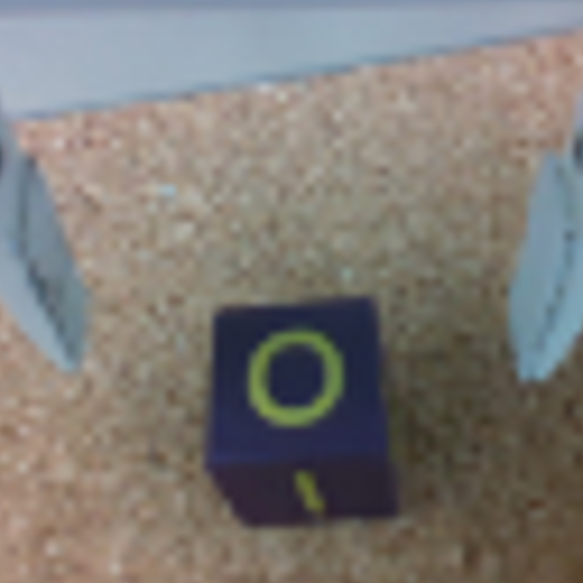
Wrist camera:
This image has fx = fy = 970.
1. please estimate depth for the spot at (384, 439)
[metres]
0.181 m.
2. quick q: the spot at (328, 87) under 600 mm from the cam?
Yes.
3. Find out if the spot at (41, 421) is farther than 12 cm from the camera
Yes.
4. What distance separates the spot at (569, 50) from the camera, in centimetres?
27.3 cm.
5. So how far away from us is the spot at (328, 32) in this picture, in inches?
11.2 in.
